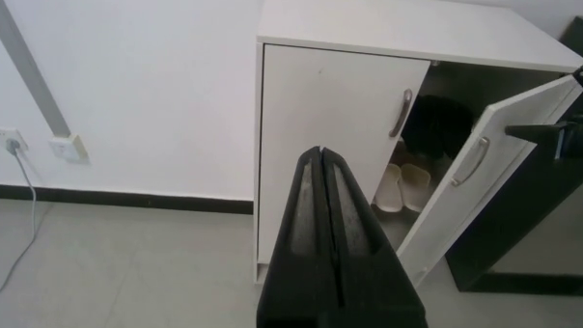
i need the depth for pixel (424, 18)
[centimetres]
Maybe 57.7 cm.
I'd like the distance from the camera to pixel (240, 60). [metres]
I'd say 0.790 m.
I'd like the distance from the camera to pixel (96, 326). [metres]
The camera is 0.851 m from pixel (96, 326).
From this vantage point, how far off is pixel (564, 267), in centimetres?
It's roughly 103.2 cm from the lens.
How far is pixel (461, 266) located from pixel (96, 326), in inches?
44.6 in
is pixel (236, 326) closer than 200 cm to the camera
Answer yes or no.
Yes.
